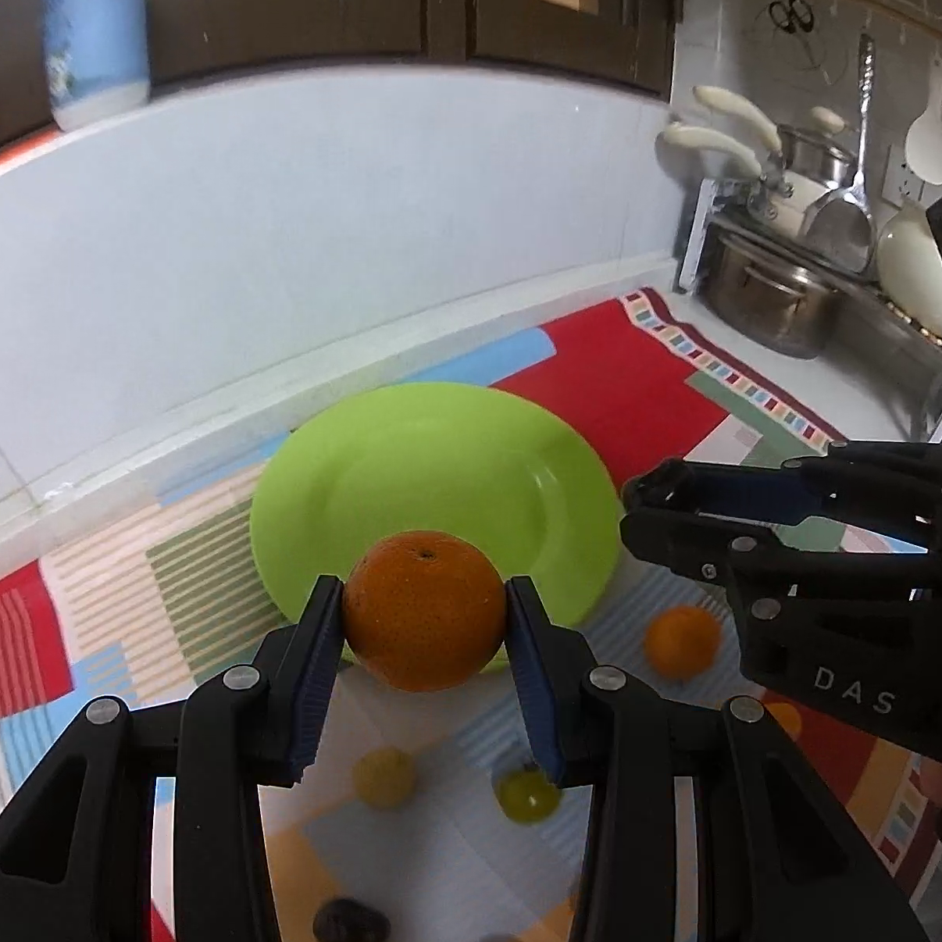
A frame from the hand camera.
Between the orange fruit @ <422, 600> and the green plate @ <483, 466>, the one that lies farther from the camera is the green plate.
The physical width of the orange fruit @ <422, 600> comes out to 36mm.
